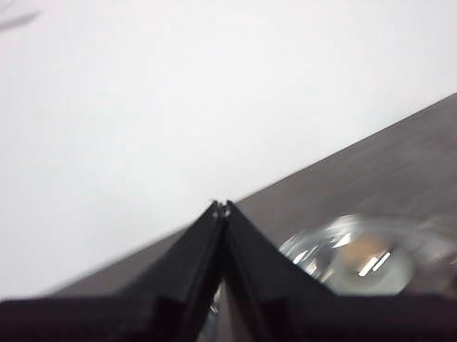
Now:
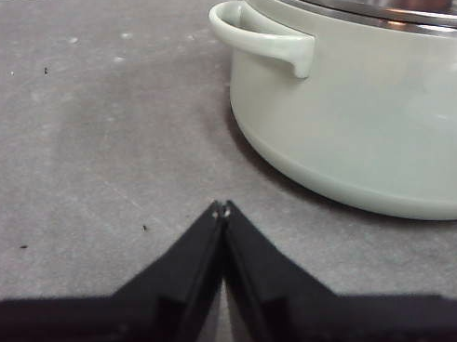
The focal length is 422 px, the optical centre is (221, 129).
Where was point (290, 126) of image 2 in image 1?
out of view
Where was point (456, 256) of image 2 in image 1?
out of view
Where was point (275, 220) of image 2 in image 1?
out of view
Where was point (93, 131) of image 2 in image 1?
out of view
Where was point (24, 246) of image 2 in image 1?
out of view
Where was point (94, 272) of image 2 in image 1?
out of view
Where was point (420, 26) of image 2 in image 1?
out of view
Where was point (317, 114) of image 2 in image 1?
out of view
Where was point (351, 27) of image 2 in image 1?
out of view
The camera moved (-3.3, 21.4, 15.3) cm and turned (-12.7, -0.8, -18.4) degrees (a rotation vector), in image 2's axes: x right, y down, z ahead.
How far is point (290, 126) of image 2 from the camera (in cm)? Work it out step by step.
In image 1: out of view, so can't triangulate
Depth by eye ≈ 26.2 cm
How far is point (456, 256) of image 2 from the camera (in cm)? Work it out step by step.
In image 1: out of view, so can't triangulate
Depth by eye ≈ 25.6 cm
